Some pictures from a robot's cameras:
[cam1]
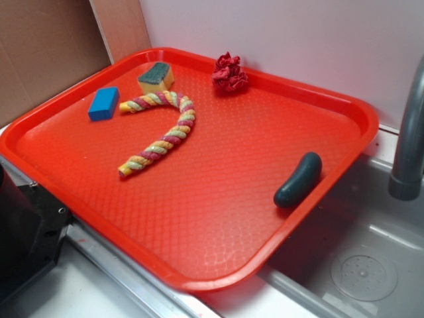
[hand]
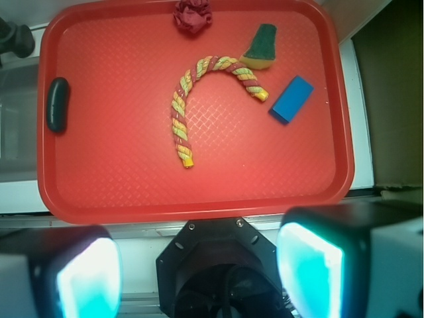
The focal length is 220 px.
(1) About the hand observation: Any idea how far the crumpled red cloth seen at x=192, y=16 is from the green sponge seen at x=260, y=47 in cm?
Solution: 9.4 cm.
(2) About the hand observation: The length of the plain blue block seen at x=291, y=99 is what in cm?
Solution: 6.5 cm.
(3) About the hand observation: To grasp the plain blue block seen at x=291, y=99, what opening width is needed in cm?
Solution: 3.1 cm.
